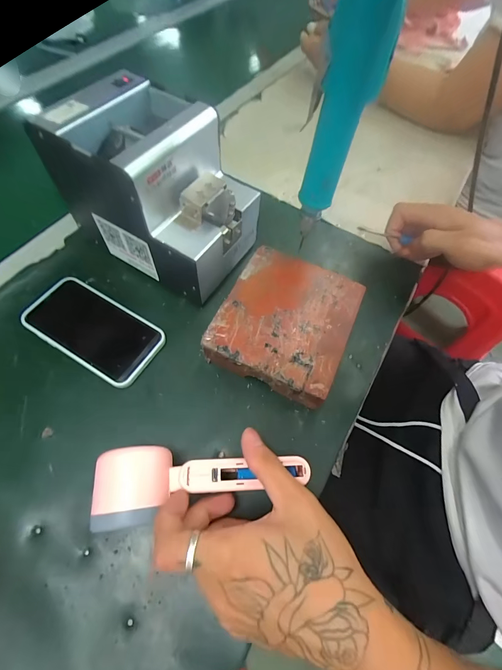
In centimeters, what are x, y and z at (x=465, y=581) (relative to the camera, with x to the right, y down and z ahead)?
(23.9, 27.5, 34.0)

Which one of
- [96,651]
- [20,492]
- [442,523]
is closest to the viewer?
[96,651]

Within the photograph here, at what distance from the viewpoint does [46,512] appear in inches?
10.14

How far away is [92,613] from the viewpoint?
0.23m

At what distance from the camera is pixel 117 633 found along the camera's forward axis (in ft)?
0.74

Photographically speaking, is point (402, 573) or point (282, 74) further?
point (282, 74)

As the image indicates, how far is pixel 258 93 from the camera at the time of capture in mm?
601

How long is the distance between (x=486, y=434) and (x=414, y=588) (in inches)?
7.87

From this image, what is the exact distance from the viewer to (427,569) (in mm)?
362

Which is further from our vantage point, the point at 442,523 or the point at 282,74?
the point at 282,74

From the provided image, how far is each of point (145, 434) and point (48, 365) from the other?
12.5 centimetres

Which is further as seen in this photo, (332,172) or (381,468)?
(381,468)

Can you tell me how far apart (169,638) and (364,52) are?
44.1 cm

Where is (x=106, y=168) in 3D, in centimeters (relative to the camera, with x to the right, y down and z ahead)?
(-11.8, -13.6, 25.0)

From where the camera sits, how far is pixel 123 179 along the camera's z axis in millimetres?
249

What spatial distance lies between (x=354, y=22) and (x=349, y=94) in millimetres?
41

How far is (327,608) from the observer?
0.18 meters

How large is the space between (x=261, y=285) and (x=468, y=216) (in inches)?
9.72

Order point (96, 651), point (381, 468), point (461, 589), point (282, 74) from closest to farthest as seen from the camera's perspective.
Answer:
1. point (96, 651)
2. point (461, 589)
3. point (381, 468)
4. point (282, 74)

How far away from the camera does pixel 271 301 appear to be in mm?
322

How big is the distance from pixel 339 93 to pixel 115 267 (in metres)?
0.29

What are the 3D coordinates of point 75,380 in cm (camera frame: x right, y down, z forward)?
(-17.7, 4.6, 30.7)

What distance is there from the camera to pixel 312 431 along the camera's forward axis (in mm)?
299
